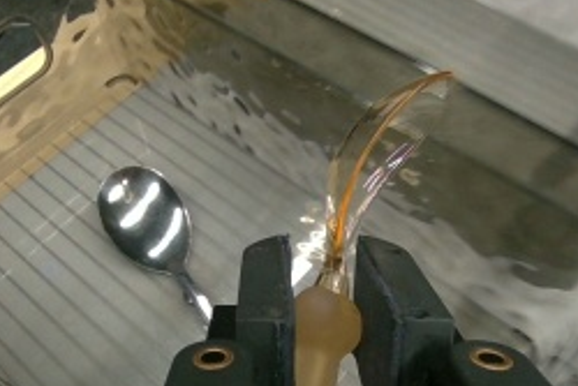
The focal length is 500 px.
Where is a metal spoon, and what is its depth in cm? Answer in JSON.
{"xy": [139, 202], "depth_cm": 21.4}
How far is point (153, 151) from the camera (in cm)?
25.5
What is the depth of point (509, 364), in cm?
6.8
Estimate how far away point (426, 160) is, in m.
0.176
